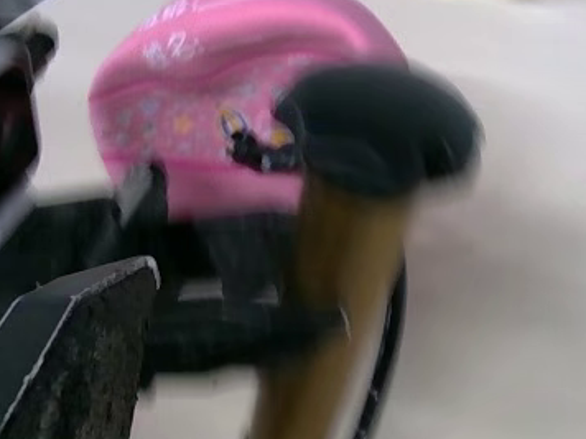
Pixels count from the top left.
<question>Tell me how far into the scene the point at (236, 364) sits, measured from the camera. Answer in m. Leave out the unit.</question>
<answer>0.177</answer>
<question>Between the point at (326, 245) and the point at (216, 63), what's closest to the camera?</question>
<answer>point at (326, 245)</answer>
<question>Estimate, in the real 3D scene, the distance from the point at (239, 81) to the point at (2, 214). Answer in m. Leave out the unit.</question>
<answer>0.169</answer>
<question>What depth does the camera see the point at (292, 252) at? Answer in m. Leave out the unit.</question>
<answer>0.175</answer>
